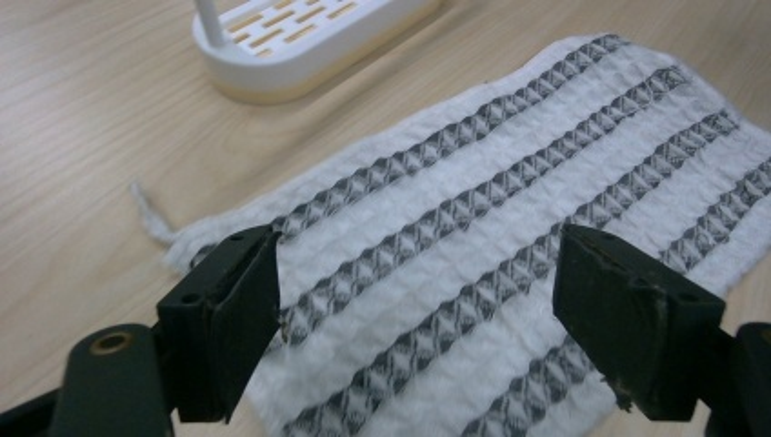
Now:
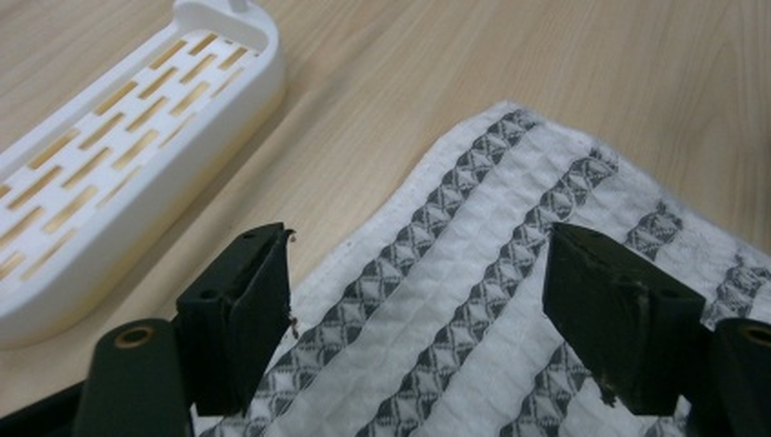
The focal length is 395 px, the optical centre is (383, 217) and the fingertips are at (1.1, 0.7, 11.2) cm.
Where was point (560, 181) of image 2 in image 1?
[644, 82]
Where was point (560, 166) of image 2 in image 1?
[646, 72]
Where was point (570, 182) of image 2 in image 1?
[651, 84]
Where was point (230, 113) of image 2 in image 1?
out of view
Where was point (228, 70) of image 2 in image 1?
out of view
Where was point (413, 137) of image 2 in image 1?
[531, 46]
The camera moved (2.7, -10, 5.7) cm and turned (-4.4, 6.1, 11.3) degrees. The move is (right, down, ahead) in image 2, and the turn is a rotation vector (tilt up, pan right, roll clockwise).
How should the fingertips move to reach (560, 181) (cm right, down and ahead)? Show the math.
Same point in image 1: (644, 82)
Lens distortion: small
Corrected for the turn = (644, 82) rotated by (4.4, -6.1, -11.3) degrees = (562, 12)
Shift in y = 12 - 181 = -169 px
Pixels from centre = 12 - 217 = -205 px
Depth = (focal length · move down - pixels from centre · move ahead) / shift = (395 · (-10) - (-205) · 5.7) / (-169) = (-3950 - (-1168.5)) / (-169) = -2781.5 / (-169) = 16.5 cm
Right of the camera = (x - centre x) · depth / focal length = (560 - 383) · 16.5 / 395 = 7.4 cm
Down from the camera = (y - centre y) · depth / focal length = (181 - 217) · 16.5 / 395 = -1.5 cm
Offset = (right, down, depth) - fingertips = (7.4, -1.5, 16.5) - (1.1, 0.7, 11.2) = (6.3, -2.2, 5.3) cm
Between the fingers? no
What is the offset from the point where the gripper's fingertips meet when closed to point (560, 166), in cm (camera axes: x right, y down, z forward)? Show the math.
Same point in image 1: (646, 72)
Lens distortion: small
Corrected for the turn = (646, 72) rotated by (4.4, -6.1, -11.3) degrees = (563, 2)
Shift in y = 2 - 166 = -164 px
Pixels from centre = 2 - 217 = -215 px
Depth = (focal length · move down - pixels from centre · move ahead) / shift = (395 · (-10) - (-215) · 5.7) / (-164) = (-3950 - (-1225.5)) / (-164) = -2724.5 / (-164) = 16.6 cm
Right of the camera = (x - centre x) · depth / focal length = (560 - 383) · 16.6 / 395 = 7.4 cm
Down from the camera = (y - centre y) · depth / focal length = (166 - 217) · 16.6 / 395 = -2.1 cm
Offset = (right, down, depth) - fingertips = (7.4, -2.1, 16.6) - (1.1, 0.7, 11.2) = (6.3, -2.8, 5.4) cm
Between the fingers? no
